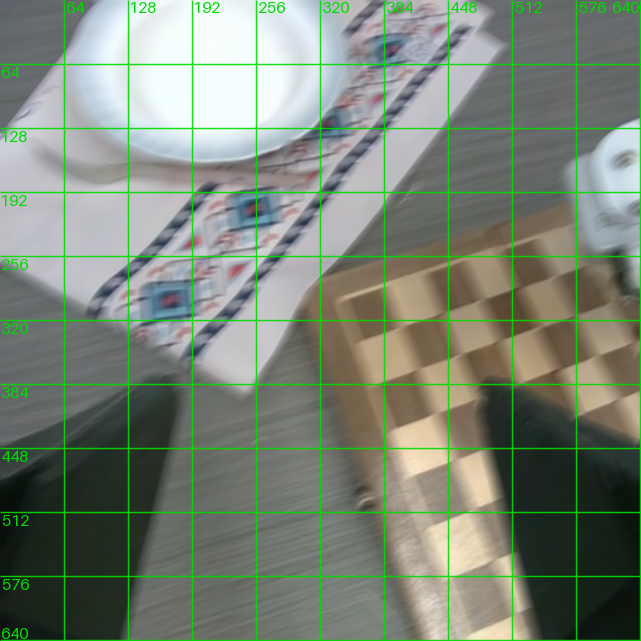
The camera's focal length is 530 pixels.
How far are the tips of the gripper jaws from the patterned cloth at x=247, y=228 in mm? 267
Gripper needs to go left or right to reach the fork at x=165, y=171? left
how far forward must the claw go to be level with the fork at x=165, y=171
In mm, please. 261
